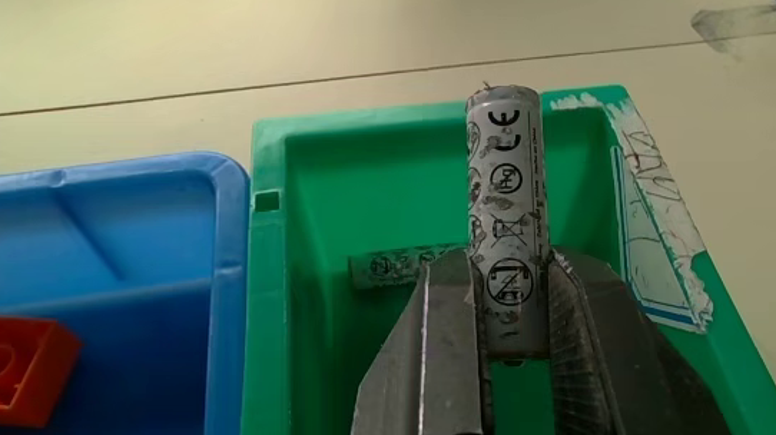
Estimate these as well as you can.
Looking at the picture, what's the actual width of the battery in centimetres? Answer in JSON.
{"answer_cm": 1.3}
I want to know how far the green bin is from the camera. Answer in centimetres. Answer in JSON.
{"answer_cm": 13.9}
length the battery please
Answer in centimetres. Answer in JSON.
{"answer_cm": 4.7}
